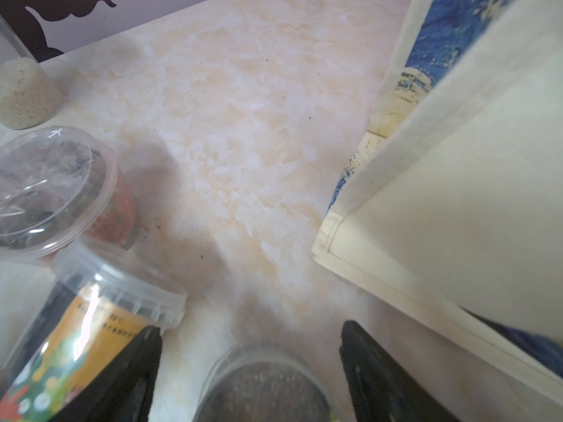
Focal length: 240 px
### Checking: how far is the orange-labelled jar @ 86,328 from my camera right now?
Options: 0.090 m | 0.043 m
0.090 m

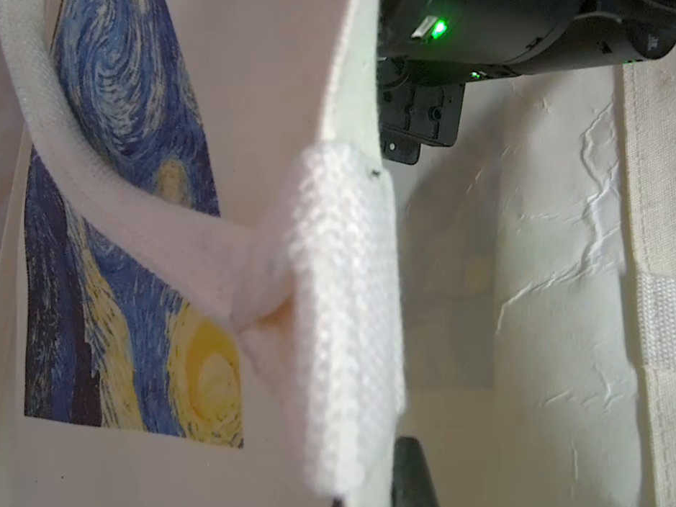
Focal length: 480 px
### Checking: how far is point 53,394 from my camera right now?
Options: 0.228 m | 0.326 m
0.228 m

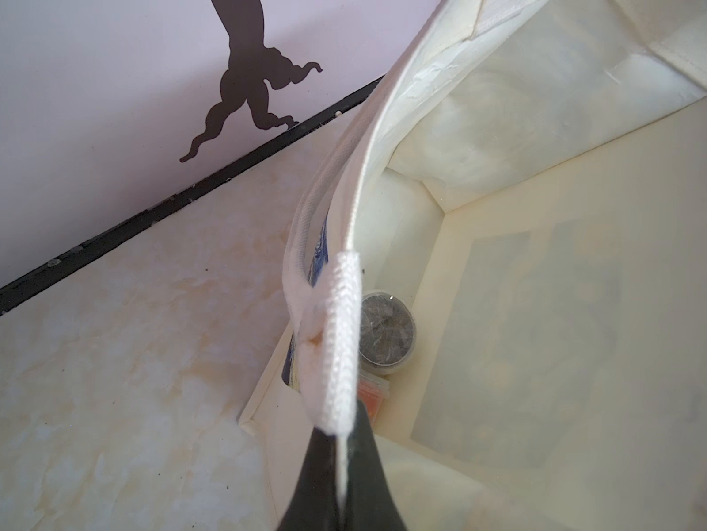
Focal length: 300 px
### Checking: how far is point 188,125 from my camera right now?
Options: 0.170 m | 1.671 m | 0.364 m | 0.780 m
0.364 m

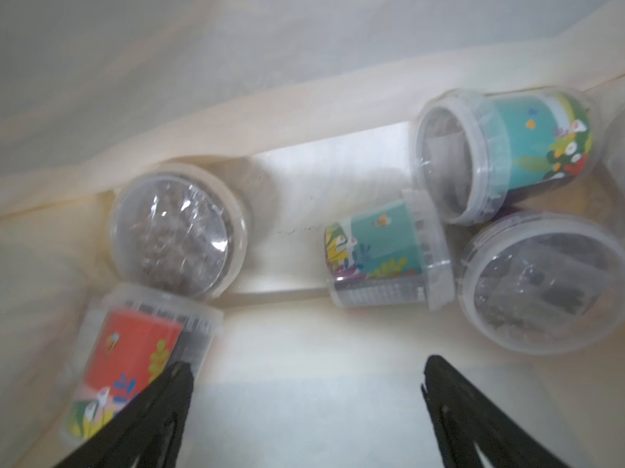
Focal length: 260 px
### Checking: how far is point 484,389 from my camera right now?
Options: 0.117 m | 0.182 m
0.182 m

